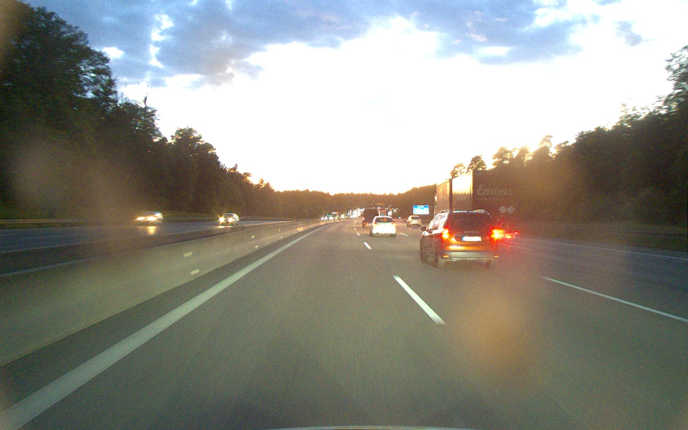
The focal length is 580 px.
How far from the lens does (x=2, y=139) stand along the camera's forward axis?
56.6 meters

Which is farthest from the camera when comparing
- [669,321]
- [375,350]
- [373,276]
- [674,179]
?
[674,179]

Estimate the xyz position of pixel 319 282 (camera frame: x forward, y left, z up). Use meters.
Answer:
(13.25, 0.68, -1.55)

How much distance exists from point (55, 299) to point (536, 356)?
5.76 meters

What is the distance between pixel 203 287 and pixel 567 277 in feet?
28.9

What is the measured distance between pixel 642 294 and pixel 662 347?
196 inches

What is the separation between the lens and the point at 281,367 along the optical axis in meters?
5.86

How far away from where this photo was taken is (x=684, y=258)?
2136cm

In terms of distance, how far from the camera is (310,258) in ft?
65.2

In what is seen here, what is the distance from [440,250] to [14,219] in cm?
5038

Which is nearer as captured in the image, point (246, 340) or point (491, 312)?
point (246, 340)

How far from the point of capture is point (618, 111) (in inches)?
2828

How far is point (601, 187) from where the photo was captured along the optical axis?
237 feet

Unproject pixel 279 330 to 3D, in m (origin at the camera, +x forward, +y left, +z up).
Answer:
(7.67, 0.93, -1.50)

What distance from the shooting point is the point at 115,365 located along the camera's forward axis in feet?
19.2

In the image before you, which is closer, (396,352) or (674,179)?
(396,352)

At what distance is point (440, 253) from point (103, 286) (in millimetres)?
10242

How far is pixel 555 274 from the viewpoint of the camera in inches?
600

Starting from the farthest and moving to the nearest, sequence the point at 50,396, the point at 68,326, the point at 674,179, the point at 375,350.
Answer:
the point at 674,179 → the point at 68,326 → the point at 375,350 → the point at 50,396

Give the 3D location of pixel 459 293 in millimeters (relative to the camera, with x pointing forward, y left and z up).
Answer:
(11489, -2192, -1555)

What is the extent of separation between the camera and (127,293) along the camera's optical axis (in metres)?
9.29

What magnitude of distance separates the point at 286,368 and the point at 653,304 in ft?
24.2

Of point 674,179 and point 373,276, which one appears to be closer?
point 373,276
